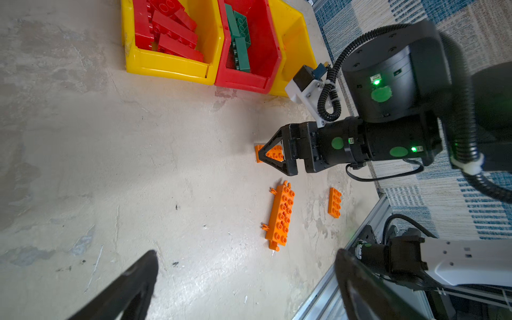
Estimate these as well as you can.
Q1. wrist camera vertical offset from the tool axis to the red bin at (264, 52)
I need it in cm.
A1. 10 up

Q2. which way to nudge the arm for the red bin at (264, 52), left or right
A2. right

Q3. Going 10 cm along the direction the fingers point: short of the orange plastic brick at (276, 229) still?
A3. Yep.

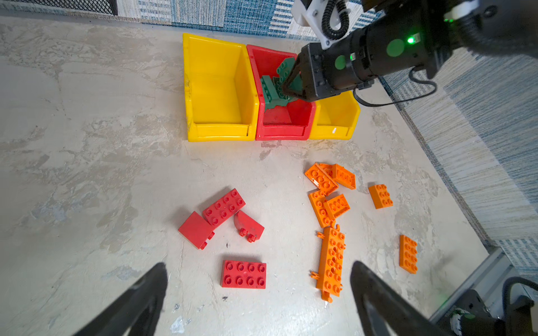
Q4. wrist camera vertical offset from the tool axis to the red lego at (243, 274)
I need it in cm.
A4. 17 down

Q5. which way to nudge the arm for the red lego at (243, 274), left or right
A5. left

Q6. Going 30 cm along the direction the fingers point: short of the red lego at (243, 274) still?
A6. Nope.

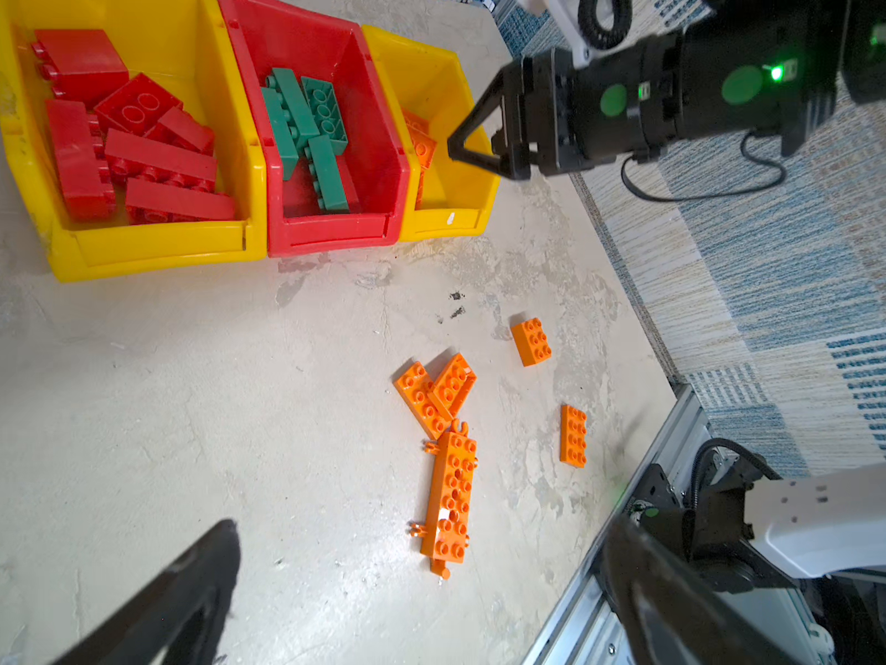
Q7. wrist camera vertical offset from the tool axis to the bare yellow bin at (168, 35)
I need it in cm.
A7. 14 up

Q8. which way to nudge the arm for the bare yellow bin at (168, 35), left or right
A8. left

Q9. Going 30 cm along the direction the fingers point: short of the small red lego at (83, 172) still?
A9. Nope.

